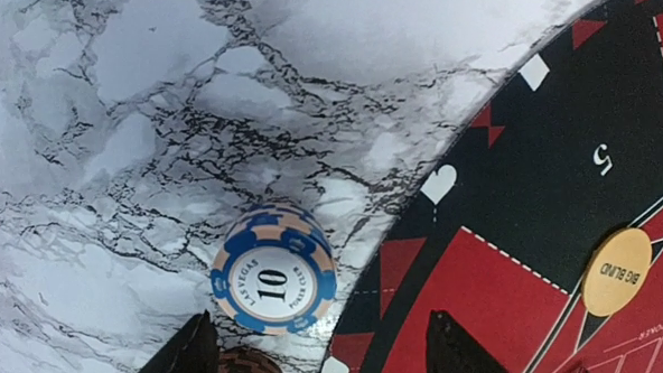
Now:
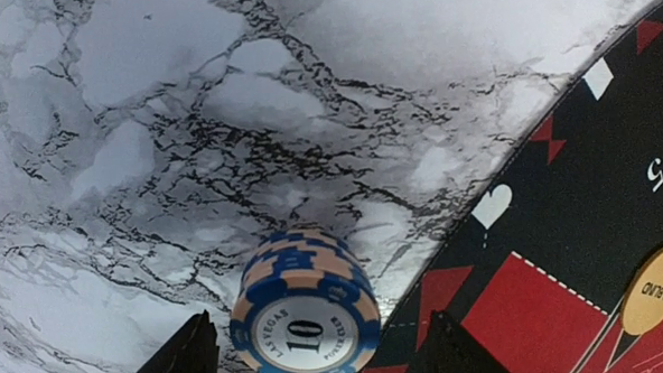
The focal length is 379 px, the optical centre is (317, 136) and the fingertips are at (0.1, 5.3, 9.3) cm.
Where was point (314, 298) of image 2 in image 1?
[279, 249]
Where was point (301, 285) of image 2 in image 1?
[268, 236]
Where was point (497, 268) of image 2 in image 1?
[449, 241]
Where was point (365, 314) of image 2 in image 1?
[321, 264]
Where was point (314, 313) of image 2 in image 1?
[279, 262]
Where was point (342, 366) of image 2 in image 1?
[305, 315]
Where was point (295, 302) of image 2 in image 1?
[263, 253]
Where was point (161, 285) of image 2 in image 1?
[158, 255]
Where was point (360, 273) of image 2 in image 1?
[319, 235]
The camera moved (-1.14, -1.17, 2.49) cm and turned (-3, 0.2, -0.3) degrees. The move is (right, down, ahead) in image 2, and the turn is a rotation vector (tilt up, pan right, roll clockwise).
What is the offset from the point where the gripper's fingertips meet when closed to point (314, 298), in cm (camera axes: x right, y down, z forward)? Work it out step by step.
Same point in image 1: (279, 249)
Lens distortion: too large to triangulate
Depth by eye ≈ 8.7 cm
Right of the camera ≈ -0.1 cm
Down from the camera ≈ 4.0 cm
Offset = (right, down, depth) - fingertips = (-0.1, 4.0, 8.7) - (0.1, 5.3, 9.3) = (-0.2, -1.3, -0.6) cm
If I closed now, would that point be between the fingertips? maybe
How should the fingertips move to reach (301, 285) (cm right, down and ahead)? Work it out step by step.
Same point in image 1: (268, 236)
Lens distortion: small
Corrected for the turn = (268, 236) rotated by (3, -0.2, 0.3) degrees = (267, 215)
Disparity in y = 215 - 285 = -70 px
Pixels from centre = 215 - 136 = 79 px
Depth = (focal length * move down - pixels from centre * move ahead) / disparity = (379 * (-1.17) - 79 * 2.49) / (-70) = (-443.43 - 196.71) / (-70) = -640.14 / (-70) = 9.1 cm
Right of the camera ≈ -0.4 cm
Down from the camera ≈ 3.8 cm
Offset = (right, down, depth) - fingertips = (-0.4, 3.8, 9.1) - (0.1, 5.3, 9.3) = (-0.5, -1.5, -0.2) cm
If I closed now, would that point be between the fingertips? maybe
